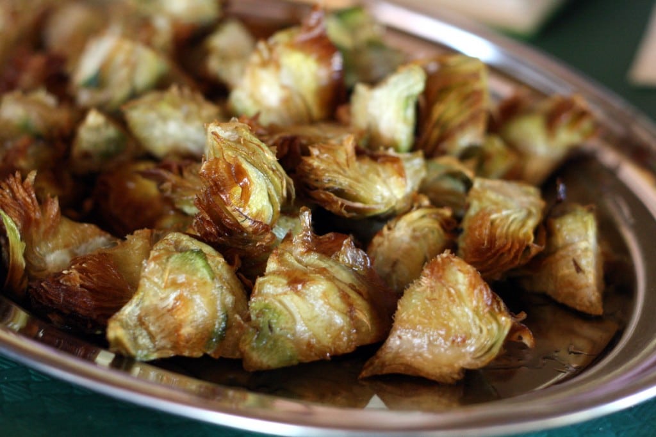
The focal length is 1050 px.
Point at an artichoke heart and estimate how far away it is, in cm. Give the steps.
Location: (445, 325)
Opposite edges: (360, 375), (498, 296)
Size in the image = √((498 − 360)² + (375 − 296)²) = 159 px
Actual size ≈ 4.4 cm
Depth = focal length × actual size / size in the image = 1050 × 4.4 / 159 = 29.1 cm
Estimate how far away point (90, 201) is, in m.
0.365
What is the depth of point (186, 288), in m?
0.287
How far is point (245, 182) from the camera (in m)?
0.296
